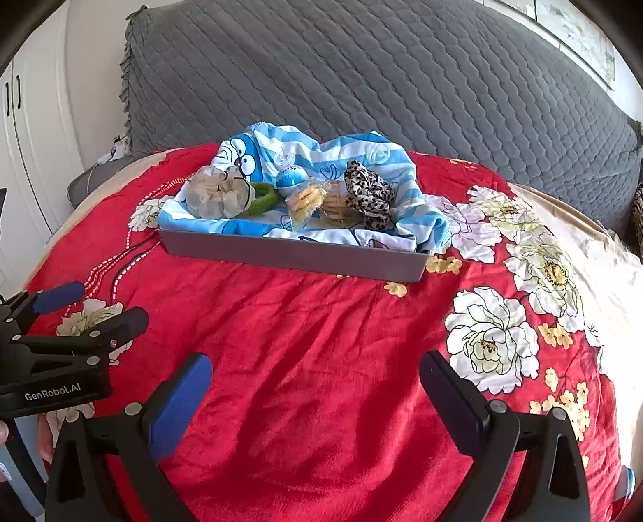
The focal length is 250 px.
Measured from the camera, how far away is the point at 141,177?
42.5cm

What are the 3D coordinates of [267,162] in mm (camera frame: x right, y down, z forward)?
(-87, -160, 381)

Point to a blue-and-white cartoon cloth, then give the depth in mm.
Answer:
(279,146), 377 mm

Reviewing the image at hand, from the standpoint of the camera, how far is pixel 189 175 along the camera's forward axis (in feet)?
1.371

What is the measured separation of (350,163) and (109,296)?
332 mm

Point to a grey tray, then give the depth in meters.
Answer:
(295, 252), 0.239 meters

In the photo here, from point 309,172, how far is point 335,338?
29.1cm

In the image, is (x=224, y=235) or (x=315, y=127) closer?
(x=224, y=235)

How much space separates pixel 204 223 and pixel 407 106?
56.3cm

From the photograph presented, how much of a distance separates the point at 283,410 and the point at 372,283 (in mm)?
140

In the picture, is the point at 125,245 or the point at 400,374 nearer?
the point at 400,374

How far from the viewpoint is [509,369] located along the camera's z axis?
0.490ft

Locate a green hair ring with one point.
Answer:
(264, 199)

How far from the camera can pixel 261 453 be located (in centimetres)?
12.3

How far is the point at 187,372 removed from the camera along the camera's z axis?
0.083 m

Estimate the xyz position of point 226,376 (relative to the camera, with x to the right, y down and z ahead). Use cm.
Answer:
(-7.3, 8.7, 16.8)

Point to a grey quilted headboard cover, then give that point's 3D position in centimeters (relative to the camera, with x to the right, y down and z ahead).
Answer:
(381,68), at (14.9, -48.0, 47.6)

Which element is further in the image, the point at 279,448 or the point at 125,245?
the point at 125,245

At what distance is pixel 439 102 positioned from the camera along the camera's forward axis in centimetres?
50.0

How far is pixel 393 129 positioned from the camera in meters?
0.562

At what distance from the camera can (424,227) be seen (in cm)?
20.2

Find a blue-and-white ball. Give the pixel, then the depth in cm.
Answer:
(291,179), 31.4 cm

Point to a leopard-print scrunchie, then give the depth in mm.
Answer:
(367,193), 264 mm
